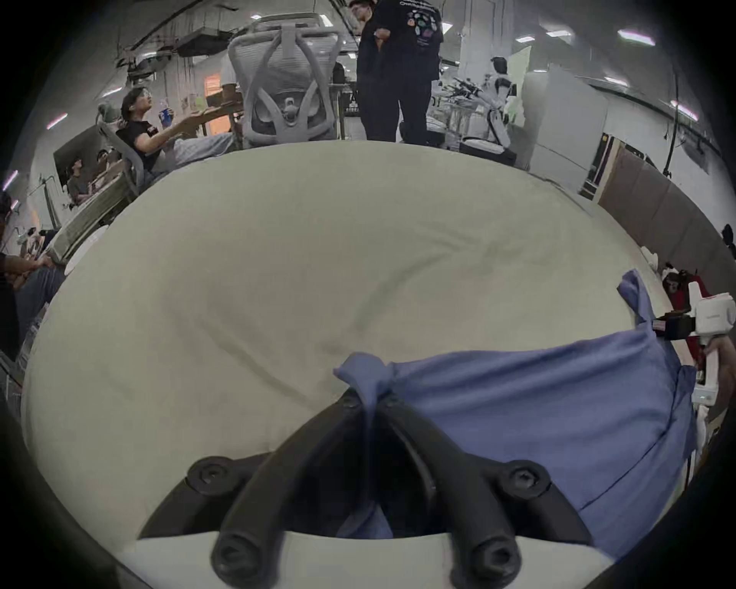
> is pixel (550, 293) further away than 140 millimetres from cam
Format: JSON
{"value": true}
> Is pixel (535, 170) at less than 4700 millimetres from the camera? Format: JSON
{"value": true}
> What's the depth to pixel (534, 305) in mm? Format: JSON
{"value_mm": 173}
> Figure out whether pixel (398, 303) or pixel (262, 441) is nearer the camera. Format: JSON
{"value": "pixel (262, 441)"}
